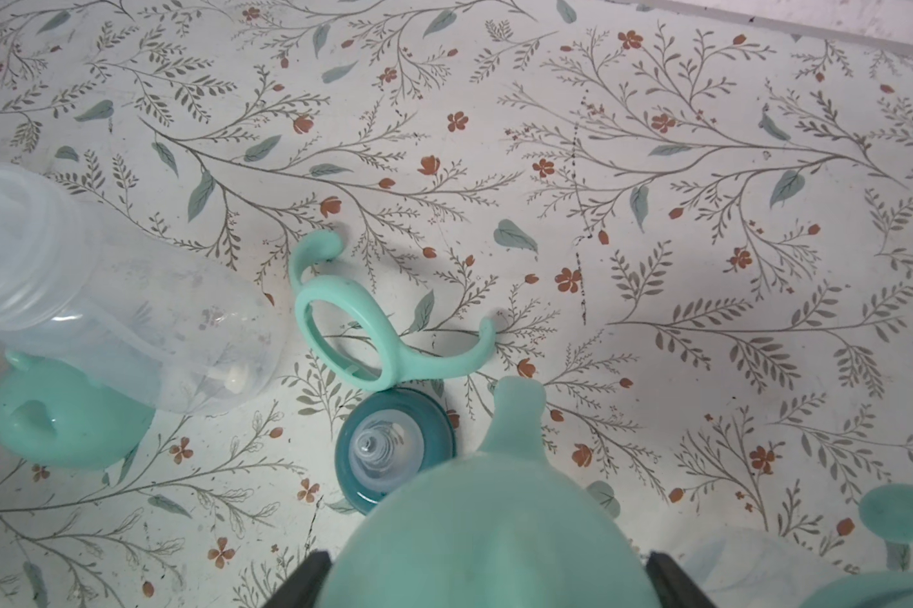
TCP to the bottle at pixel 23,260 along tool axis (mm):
74
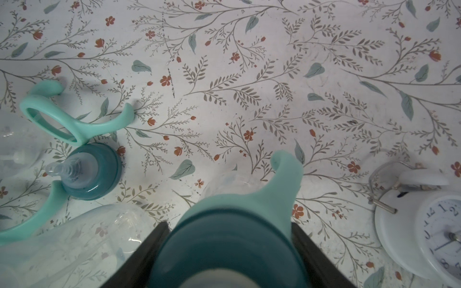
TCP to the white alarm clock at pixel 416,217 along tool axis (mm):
47
